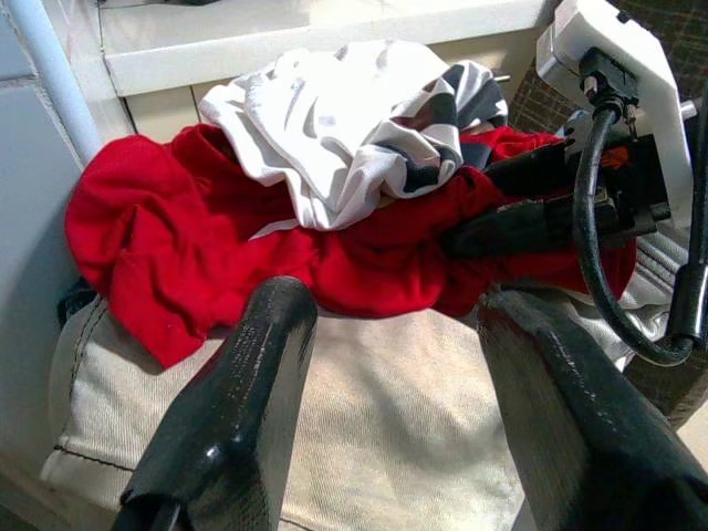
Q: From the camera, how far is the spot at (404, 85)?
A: Approx. 30.7 cm.
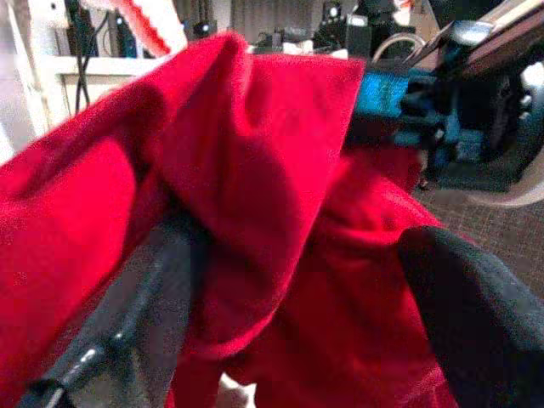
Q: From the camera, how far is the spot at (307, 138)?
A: Approx. 8.0 cm.
